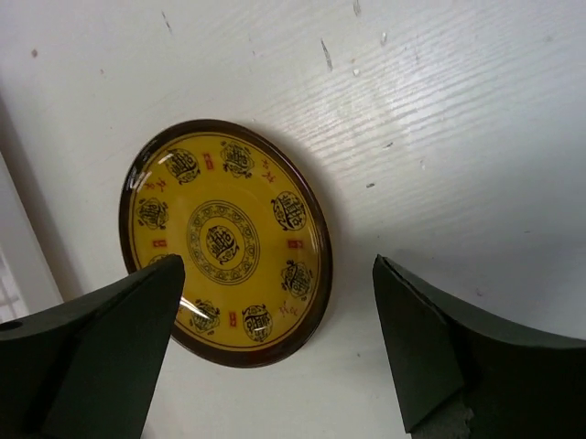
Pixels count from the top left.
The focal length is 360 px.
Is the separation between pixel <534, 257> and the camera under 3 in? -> no
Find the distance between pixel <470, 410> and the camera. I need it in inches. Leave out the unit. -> 2.8
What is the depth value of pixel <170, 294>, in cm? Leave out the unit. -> 13.4
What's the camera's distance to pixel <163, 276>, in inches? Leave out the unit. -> 5.0
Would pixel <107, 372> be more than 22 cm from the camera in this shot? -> no
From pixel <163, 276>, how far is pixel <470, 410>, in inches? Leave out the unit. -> 4.0
